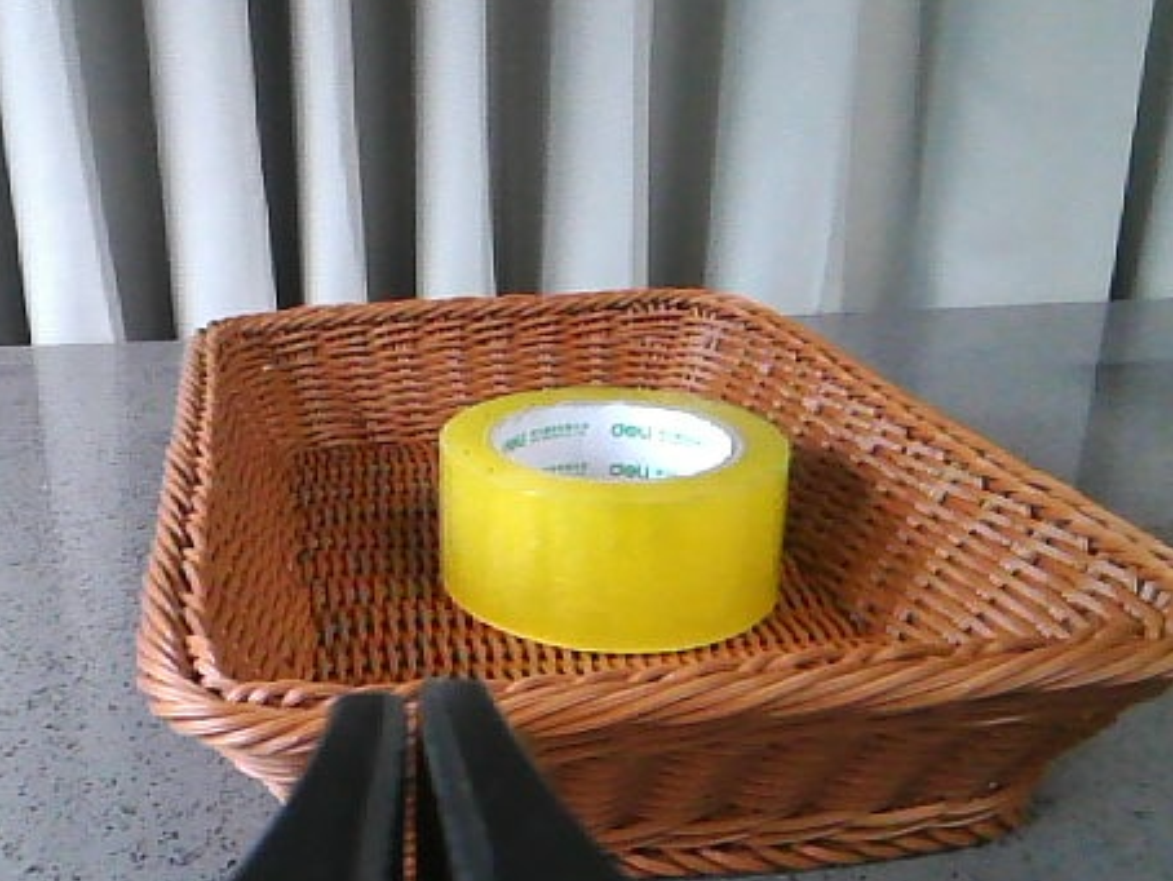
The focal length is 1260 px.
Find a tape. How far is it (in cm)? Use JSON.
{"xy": [613, 515], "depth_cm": 35.8}
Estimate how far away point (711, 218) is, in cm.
77.6
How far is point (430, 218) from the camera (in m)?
0.749
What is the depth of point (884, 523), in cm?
39.9
